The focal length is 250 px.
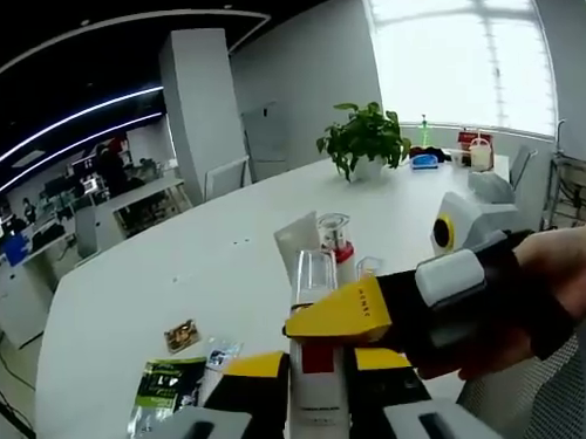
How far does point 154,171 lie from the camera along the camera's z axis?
142.72 inches

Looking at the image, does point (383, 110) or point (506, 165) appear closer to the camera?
point (506, 165)

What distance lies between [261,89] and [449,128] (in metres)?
2.631

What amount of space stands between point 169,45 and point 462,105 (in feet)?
10.745

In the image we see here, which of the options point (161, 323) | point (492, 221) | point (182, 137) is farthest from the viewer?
point (182, 137)

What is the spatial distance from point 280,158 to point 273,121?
0.568m

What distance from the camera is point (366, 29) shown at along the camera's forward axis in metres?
1.957

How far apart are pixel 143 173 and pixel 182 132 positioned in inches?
50.92

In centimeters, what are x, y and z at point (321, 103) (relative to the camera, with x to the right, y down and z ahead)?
(32.6, -140.0, 273.3)

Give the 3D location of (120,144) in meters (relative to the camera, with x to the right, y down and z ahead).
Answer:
(-3.649, -1.620, 4.099)

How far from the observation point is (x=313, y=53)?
98.65 inches

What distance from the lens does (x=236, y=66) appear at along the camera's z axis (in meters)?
3.498

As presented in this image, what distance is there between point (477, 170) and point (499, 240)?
2.972 feet

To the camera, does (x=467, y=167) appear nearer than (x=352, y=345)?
No

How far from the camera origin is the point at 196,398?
9.86 inches

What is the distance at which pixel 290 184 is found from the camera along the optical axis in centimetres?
118.3

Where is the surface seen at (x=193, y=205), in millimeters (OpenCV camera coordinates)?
(-1319, -198, 3109)

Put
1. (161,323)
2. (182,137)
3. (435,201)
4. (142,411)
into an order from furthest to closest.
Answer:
1. (182,137)
2. (435,201)
3. (161,323)
4. (142,411)

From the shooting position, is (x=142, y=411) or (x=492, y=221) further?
(x=142, y=411)

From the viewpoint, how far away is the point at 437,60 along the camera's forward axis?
164.8cm

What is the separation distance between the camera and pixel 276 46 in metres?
2.818

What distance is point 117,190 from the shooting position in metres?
3.353

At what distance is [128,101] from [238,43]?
9.042 ft
